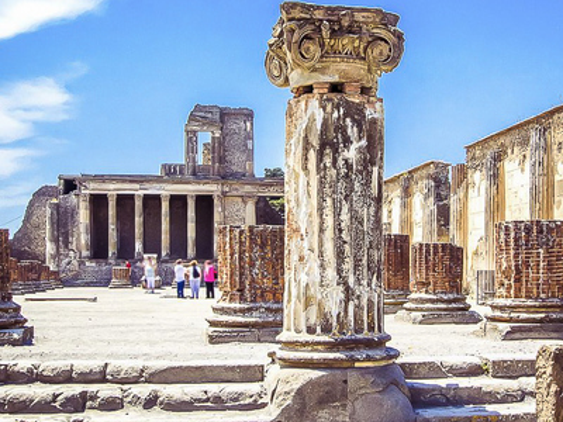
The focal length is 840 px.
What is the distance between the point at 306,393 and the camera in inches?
260

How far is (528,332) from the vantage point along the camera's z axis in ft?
34.7

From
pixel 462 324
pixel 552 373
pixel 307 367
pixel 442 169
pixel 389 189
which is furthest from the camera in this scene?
pixel 389 189

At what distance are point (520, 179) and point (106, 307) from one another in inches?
477

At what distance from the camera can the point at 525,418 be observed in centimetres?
686

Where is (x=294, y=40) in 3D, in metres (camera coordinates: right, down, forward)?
(0.11, -1.39, 6.75)

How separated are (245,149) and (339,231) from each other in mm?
47433

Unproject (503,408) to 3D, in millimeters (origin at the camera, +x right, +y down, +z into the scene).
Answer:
(1861, 1654, 7038)

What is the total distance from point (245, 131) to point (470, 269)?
93.3 feet

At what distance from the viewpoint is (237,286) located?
10.9m

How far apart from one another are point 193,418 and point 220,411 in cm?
33

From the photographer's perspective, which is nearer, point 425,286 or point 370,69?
point 370,69

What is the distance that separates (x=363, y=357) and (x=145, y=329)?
6.70 metres

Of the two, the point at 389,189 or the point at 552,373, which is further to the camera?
the point at 389,189

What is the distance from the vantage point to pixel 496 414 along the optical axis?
683 centimetres

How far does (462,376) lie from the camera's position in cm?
771

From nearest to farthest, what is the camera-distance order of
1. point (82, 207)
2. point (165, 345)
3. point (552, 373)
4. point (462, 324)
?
1. point (552, 373)
2. point (165, 345)
3. point (462, 324)
4. point (82, 207)

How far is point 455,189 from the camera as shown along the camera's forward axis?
28.7m

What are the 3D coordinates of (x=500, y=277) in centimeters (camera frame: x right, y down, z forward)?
(295, 90, 1122)

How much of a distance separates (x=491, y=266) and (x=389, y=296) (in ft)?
33.7

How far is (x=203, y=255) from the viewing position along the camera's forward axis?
172 ft

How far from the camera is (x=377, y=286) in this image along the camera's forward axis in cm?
692

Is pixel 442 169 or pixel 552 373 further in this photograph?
pixel 442 169
